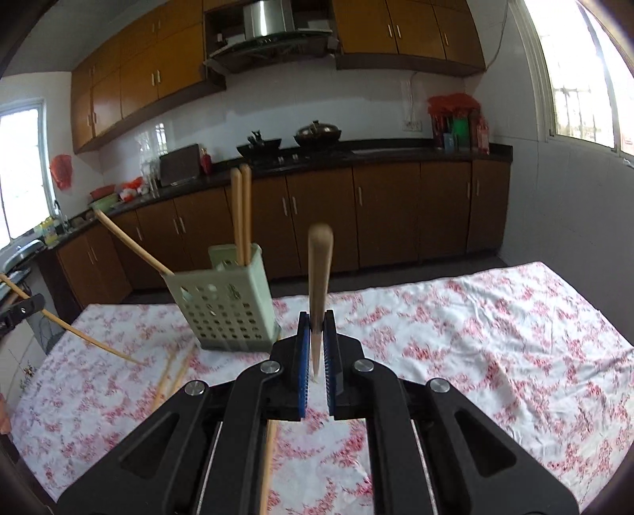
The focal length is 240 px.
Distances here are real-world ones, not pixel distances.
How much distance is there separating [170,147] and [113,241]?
37.00 inches

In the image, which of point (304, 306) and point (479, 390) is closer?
point (479, 390)

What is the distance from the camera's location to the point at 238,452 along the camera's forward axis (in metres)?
0.042

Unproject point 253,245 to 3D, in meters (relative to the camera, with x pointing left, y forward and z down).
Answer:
(0.081, 0.307, -0.015)

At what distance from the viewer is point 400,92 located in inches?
60.17

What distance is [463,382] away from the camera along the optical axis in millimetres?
229

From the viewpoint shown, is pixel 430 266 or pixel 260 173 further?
pixel 430 266

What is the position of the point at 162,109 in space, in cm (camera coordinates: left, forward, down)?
(126.9, 144.1, -122.3)

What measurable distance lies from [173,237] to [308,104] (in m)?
1.376

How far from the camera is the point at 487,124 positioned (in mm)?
1336

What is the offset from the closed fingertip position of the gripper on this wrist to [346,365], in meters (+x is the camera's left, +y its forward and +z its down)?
(-0.009, -0.050, 0.001)

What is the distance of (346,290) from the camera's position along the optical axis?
1.477 meters

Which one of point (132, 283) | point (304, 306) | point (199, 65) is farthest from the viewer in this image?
point (132, 283)

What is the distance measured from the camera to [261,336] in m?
0.318

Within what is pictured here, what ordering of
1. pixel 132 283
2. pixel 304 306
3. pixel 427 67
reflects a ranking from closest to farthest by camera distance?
pixel 304 306 < pixel 427 67 < pixel 132 283

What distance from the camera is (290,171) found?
1.303 m

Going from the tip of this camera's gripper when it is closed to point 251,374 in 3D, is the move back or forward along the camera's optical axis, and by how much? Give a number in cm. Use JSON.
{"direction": "back", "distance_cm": 5.7}

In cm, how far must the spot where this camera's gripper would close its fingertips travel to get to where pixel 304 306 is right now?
28.7

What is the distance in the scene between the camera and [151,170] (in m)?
1.689

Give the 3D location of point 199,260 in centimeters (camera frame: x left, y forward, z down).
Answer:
(80.5, 154.3, 2.3)

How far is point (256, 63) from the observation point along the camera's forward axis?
1.339 m

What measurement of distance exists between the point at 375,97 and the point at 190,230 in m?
1.669

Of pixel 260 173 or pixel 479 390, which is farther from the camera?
pixel 260 173

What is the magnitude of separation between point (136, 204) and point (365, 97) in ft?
6.175

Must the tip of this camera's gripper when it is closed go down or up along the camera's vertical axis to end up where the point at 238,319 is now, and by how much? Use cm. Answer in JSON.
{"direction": "down", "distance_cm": 4.5}

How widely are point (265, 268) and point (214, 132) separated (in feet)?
3.905

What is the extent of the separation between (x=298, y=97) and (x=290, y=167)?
768 mm
